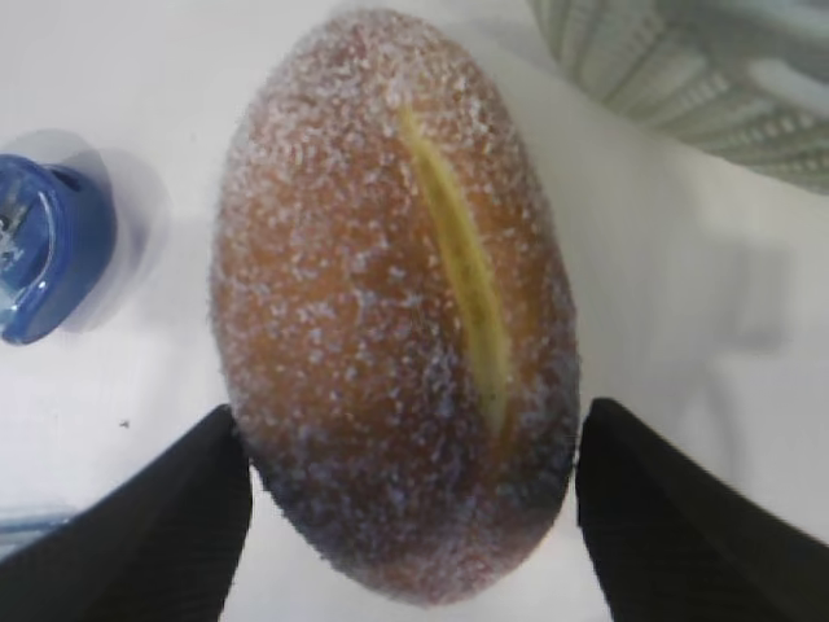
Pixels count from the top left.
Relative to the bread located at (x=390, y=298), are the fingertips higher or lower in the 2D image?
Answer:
lower
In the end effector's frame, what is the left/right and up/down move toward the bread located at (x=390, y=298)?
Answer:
3 millimeters to the left, 33 millimeters up
